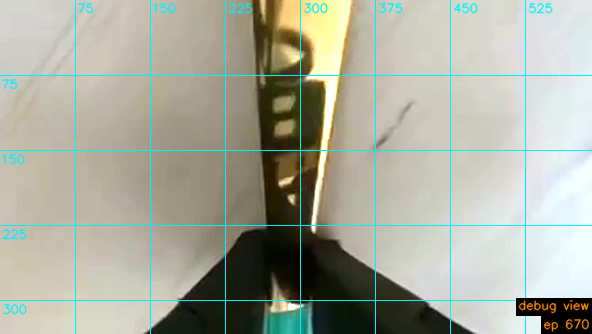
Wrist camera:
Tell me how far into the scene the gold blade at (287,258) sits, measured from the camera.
9.7 centimeters
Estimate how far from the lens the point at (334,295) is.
8.2 centimeters
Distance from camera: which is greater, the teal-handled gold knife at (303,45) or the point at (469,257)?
the point at (469,257)
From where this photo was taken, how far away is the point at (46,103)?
8.6 centimeters
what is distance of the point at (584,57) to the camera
9.9 centimeters
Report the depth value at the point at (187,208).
9.6 centimeters
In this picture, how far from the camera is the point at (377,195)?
9.9 centimeters
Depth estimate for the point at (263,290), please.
9.1 centimeters
